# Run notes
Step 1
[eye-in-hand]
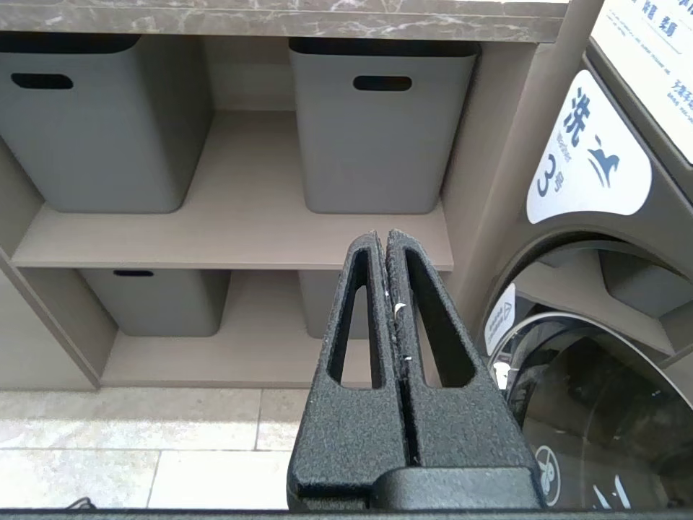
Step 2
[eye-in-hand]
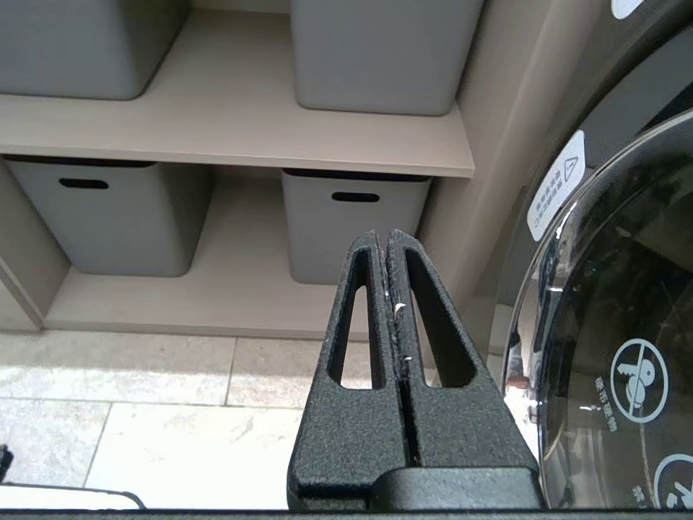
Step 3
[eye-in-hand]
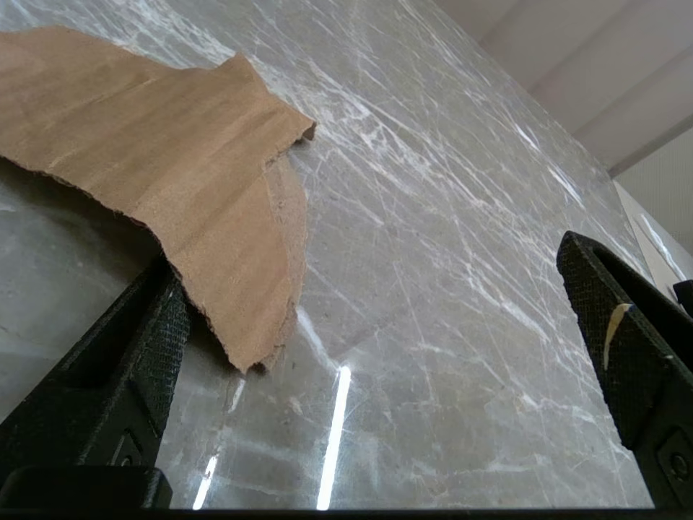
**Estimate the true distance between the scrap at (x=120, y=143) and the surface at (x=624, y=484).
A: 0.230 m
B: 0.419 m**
A: 0.230 m

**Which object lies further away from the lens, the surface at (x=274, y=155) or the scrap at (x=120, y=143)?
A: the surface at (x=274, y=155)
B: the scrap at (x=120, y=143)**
A: the surface at (x=274, y=155)

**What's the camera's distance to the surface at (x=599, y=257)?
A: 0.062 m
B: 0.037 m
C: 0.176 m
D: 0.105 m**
D: 0.105 m

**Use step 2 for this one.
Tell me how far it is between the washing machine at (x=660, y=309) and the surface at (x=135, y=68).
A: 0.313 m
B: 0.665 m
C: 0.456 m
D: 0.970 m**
B: 0.665 m

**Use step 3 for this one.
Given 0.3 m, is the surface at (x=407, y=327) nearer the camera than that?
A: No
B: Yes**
B: Yes

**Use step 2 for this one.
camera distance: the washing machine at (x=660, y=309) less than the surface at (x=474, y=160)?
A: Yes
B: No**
A: Yes

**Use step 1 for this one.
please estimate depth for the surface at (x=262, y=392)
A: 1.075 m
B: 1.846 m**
A: 1.075 m

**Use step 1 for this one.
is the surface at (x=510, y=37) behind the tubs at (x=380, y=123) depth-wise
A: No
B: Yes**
A: No

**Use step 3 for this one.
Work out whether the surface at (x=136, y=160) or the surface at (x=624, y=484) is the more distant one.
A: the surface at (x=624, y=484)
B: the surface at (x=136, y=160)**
A: the surface at (x=624, y=484)

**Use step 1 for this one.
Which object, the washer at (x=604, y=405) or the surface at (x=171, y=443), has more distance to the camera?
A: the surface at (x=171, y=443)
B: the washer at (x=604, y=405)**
A: the surface at (x=171, y=443)

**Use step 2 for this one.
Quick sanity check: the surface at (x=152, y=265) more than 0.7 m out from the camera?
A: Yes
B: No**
A: Yes

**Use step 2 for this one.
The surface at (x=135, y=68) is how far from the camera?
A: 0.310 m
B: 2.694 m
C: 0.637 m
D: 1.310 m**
C: 0.637 m

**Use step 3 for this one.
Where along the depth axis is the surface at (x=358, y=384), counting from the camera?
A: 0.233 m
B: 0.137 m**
B: 0.137 m

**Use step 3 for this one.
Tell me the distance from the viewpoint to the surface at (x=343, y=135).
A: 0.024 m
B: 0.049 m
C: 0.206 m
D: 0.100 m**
C: 0.206 m

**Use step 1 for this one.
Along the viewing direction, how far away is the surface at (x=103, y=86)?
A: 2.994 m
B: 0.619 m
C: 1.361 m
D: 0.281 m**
B: 0.619 m

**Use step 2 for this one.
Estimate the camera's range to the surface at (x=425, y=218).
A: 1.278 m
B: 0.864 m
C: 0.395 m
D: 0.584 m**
B: 0.864 m

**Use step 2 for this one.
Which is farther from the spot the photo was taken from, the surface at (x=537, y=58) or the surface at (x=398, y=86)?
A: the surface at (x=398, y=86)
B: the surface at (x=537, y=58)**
A: the surface at (x=398, y=86)

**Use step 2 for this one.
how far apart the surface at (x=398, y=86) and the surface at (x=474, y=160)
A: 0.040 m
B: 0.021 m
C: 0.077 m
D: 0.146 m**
D: 0.146 m

